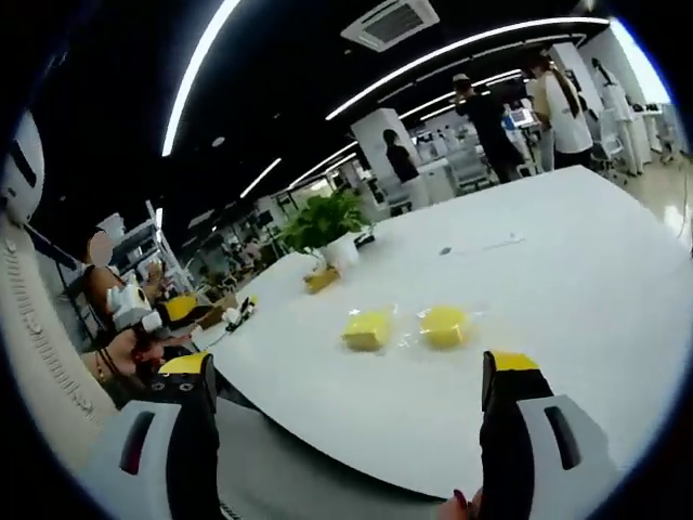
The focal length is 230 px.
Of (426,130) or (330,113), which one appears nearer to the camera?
(330,113)

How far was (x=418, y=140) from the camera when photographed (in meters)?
5.823

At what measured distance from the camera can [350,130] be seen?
585.7 centimetres

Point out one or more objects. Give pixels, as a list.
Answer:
- seated person (99, 286)

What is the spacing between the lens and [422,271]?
618 mm

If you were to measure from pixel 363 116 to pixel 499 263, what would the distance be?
6339 millimetres

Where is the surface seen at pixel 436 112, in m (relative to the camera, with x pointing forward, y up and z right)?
(5.291, 4.158, 2.552)

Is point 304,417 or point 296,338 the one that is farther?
point 296,338

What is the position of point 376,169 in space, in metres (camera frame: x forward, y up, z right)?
(5.911, 2.368, 0.759)

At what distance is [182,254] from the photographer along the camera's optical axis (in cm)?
495.4

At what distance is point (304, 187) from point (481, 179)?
13.968 ft

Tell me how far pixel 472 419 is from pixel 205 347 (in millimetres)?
1145

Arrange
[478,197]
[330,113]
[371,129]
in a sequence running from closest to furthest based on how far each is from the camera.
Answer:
[478,197] < [330,113] < [371,129]

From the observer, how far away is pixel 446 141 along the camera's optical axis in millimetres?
5063

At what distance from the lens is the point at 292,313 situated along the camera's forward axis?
2.639 feet

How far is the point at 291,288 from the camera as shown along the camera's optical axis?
108.5 cm

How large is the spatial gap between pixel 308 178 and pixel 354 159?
140.2cm

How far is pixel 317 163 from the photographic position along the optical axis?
19.339 feet
